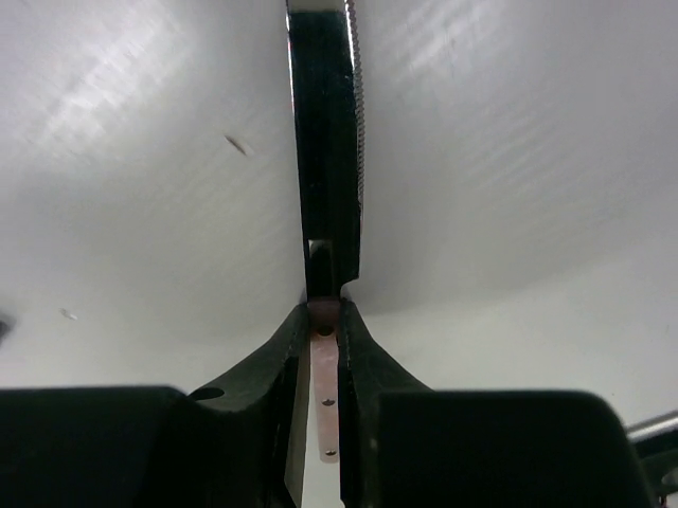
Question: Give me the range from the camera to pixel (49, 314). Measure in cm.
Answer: 14.5 cm

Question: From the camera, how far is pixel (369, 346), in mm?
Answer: 102 mm

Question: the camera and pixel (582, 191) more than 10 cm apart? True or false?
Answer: True

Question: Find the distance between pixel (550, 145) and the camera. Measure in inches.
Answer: 4.7 in

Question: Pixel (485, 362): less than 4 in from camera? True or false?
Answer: False

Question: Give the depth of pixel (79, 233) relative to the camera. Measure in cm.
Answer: 12.6 cm

